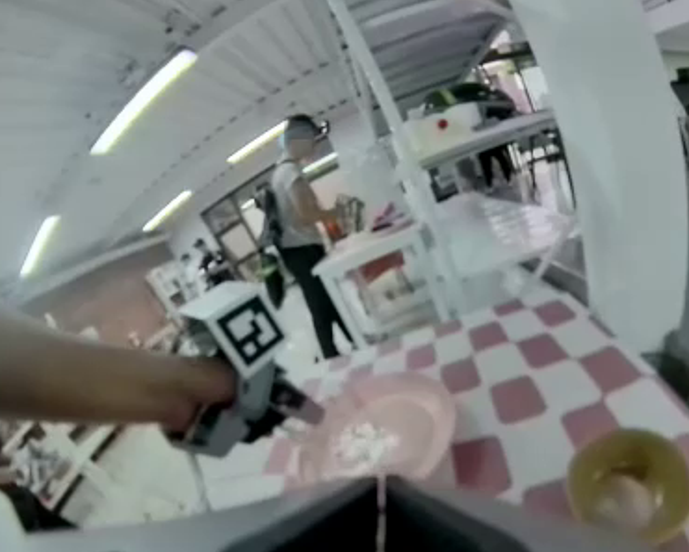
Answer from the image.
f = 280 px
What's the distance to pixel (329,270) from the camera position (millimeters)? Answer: 1447 millimeters
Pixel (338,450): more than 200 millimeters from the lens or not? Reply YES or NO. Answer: YES
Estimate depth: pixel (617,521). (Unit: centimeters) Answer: 11.0 centimeters
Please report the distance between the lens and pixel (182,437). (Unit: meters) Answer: 0.210 meters
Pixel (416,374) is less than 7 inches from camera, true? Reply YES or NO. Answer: NO
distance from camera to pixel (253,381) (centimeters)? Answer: 23.5 centimeters
